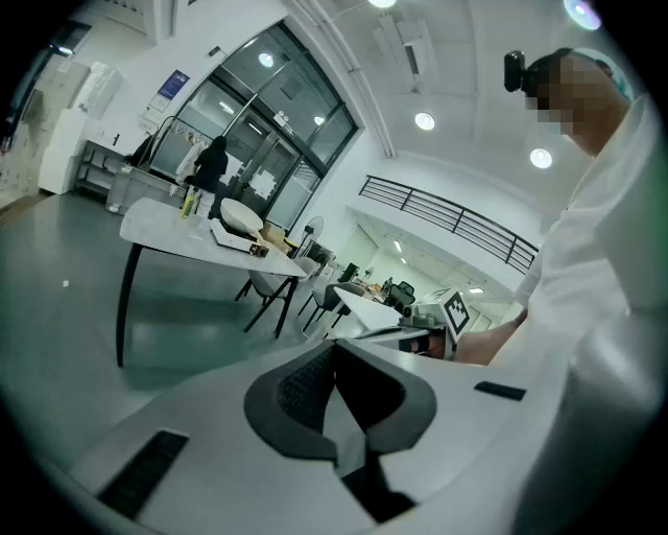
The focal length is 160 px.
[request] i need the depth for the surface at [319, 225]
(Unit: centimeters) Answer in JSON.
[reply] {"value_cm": 355.2}
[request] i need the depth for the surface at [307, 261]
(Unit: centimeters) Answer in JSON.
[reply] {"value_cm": 160.3}
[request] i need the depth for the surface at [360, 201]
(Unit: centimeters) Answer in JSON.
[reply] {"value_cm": 474.2}
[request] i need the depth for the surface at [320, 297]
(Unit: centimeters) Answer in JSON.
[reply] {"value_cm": 176.1}
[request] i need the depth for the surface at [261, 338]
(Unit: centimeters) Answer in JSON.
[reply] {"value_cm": 131.4}
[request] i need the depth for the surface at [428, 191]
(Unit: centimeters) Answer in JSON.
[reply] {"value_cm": 381.0}
